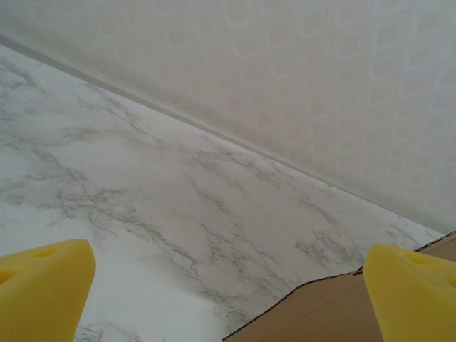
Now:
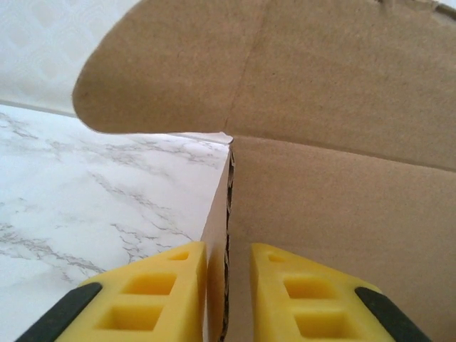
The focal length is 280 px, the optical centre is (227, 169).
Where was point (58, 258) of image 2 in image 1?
[165, 243]
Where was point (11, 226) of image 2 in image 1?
[135, 210]
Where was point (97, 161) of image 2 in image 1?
[190, 164]
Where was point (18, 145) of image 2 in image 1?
[134, 138]
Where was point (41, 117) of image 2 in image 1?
[148, 113]
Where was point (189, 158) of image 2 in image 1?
[257, 174]
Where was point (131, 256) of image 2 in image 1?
[213, 253]
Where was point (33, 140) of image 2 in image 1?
[144, 134]
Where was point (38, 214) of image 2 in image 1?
[151, 204]
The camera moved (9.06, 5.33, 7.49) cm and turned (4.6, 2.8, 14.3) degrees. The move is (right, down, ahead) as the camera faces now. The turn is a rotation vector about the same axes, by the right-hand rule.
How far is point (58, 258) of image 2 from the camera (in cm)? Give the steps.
Same point in image 1: (165, 243)
Lens distortion: small
Corrected for the turn = (165, 243) rotated by (-4.6, -2.8, -14.3) degrees = (173, 284)
Disparity in x = 173 - 58 = 115 px
Pixels from centre = 173 - 227 = -54 px
Depth = (focal length * move right - pixels from centre * move ahead) / disparity = (280 * 9.06 - (-54) * 7.49) / 115 = (2536.8 - (-404.46)) / 115 = 2941.26 / 115 = 25.6 cm
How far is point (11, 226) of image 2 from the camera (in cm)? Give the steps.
Same point in image 1: (135, 210)
Lens distortion: small
Corrected for the turn = (135, 210) rotated by (-4.6, -2.8, -14.3) degrees = (134, 258)
Disparity in x = 134 - 11 = 123 px
Pixels from centre = 134 - 227 = -93 px
Depth = (focal length * move right - pixels from centre * move ahead) / disparity = (280 * 9.06 - (-93) * 7.49) / 123 = (2536.8 - (-696.57)) / 123 = 3233.37 / 123 = 26.3 cm
